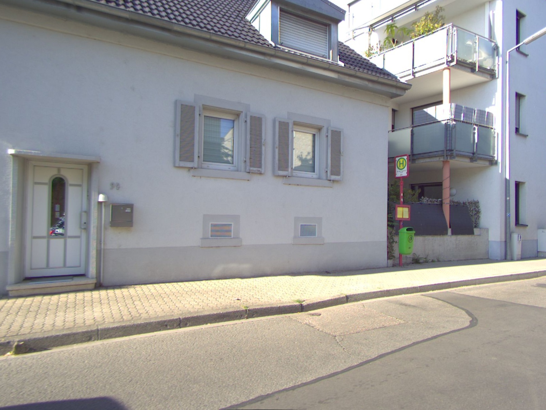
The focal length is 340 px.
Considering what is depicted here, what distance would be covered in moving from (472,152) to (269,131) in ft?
25.6

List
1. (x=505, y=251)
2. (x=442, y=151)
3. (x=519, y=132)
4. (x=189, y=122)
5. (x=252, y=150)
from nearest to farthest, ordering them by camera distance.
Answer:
(x=189, y=122) → (x=252, y=150) → (x=442, y=151) → (x=505, y=251) → (x=519, y=132)

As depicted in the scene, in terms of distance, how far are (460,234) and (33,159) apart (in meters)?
12.1

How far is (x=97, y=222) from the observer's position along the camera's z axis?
590 cm

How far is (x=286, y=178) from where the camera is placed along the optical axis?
780 centimetres

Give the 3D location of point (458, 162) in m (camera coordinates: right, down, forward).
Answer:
(6.98, -1.54, 12.88)

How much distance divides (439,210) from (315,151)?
540 cm

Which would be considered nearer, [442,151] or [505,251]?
[442,151]

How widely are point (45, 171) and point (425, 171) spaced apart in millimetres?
12986

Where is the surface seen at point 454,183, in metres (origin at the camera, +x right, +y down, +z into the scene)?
(6.86, -0.77, 12.95)

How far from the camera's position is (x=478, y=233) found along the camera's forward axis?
12.1 meters

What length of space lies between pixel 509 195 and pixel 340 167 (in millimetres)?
7977

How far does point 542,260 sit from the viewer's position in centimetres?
1043

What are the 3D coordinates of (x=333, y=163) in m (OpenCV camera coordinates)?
(1.50, -0.99, 8.41)

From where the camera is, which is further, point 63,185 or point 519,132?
point 519,132

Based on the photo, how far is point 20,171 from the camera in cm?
554

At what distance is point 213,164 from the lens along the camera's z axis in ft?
22.6

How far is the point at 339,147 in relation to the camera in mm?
8474

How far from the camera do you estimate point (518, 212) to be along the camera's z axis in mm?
12891

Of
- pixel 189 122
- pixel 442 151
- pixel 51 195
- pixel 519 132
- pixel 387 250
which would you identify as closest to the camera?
pixel 51 195

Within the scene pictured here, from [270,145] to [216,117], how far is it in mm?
1314

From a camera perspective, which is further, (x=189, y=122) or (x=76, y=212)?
(x=189, y=122)

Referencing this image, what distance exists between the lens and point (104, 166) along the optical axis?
593 centimetres
